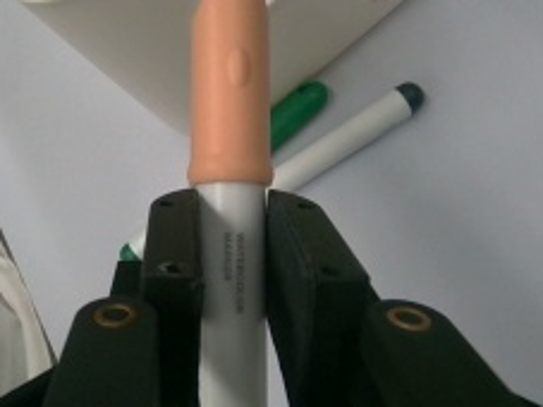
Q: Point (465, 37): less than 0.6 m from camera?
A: Yep.
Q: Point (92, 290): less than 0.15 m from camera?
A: Nope.
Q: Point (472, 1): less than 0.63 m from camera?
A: Yep.
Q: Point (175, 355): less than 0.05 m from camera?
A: Nope.
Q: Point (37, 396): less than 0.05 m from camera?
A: Nope.
